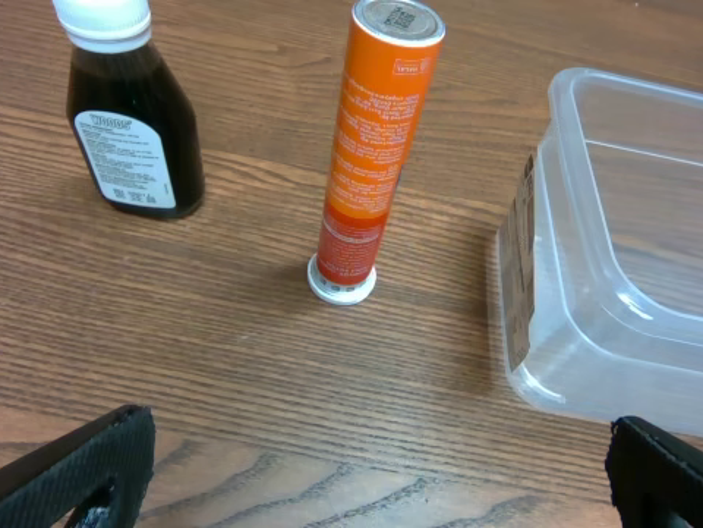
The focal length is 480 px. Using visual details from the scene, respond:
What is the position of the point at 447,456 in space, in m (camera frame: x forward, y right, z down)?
(0.200, 0.041, 0.082)

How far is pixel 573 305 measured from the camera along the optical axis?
6.31 inches

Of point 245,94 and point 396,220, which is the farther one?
point 245,94

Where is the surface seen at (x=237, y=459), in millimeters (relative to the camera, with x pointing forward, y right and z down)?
(189, -44, 77)

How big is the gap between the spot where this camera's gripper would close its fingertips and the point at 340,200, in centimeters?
10.6

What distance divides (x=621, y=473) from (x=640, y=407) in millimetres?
130

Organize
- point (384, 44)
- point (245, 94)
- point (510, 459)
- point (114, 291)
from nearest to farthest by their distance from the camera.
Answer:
point (384, 44)
point (510, 459)
point (114, 291)
point (245, 94)

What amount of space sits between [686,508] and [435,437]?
5.55 inches

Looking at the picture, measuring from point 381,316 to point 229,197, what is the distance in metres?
0.108

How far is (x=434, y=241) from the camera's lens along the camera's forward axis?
26.9cm

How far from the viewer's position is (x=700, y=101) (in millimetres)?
199

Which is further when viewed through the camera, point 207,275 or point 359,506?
point 207,275

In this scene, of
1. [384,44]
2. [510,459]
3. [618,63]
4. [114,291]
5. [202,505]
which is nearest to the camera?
[384,44]

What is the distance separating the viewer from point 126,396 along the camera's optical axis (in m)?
0.198

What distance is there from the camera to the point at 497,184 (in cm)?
30.4

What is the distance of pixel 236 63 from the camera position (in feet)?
1.111

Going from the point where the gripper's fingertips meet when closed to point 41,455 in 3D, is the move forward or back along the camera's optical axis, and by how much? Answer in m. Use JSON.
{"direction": "back", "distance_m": 0.022}

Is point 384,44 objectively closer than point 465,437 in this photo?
Yes

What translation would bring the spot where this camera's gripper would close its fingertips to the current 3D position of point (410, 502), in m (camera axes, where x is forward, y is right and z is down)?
(0.093, 0.019, 0.061)

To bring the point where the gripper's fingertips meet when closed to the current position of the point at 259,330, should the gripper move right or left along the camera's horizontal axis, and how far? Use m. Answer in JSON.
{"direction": "left", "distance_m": 0.047}

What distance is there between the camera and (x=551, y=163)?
0.633ft

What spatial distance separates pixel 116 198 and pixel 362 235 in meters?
0.128

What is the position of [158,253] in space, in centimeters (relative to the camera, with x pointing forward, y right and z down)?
(24.0, -9.4, -0.5)

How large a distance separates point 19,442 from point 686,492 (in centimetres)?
21.1

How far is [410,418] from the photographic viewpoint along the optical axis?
20.7 cm

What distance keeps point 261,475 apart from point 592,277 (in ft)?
0.465

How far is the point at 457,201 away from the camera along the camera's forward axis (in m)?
0.289
